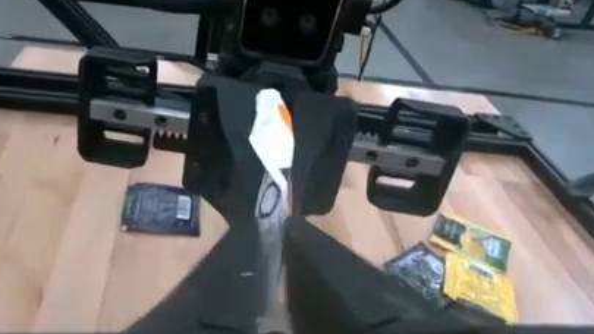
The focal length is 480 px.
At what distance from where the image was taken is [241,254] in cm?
8.2

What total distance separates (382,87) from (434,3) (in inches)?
161.17

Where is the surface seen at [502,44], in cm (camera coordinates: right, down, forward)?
(154.5, -93.7, 383.7)

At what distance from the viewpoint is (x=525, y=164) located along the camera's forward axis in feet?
2.273

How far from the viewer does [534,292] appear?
493 millimetres

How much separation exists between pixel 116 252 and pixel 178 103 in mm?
234

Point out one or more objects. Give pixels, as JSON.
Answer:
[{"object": "sachet", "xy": [270, 128]}]

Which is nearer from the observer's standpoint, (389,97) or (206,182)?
(206,182)

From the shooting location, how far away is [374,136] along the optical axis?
0.240 meters

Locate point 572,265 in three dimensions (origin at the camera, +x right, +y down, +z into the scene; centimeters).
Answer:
(28.3, 10.2, 53.7)

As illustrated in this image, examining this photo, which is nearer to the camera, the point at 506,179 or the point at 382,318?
the point at 382,318

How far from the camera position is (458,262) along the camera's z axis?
490 millimetres

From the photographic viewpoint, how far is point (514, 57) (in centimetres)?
366.2

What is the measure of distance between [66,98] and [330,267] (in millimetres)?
566

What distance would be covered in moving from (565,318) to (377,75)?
2590mm

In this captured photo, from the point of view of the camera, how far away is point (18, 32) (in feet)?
7.814

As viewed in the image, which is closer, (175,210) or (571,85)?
(175,210)

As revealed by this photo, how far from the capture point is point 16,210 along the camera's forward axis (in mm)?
417
